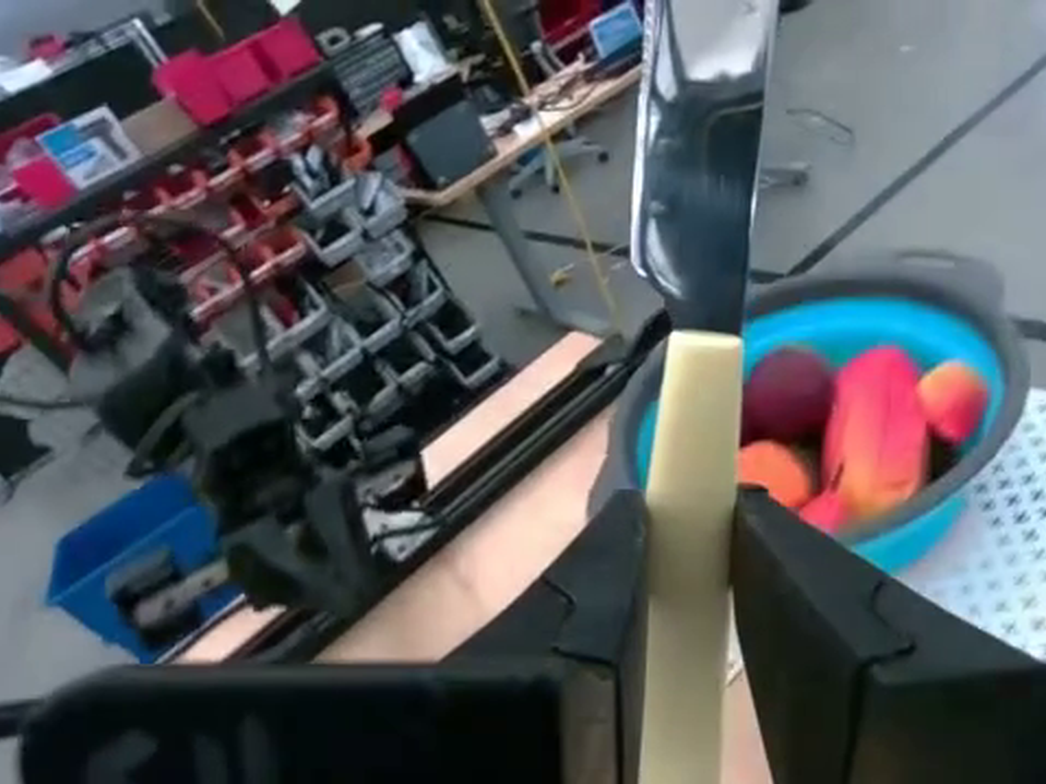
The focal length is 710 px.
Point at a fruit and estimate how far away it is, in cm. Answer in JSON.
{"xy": [953, 392], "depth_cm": 33.3}
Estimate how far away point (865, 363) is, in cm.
37.1
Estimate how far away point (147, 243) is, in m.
2.020
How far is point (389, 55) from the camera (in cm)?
248.6
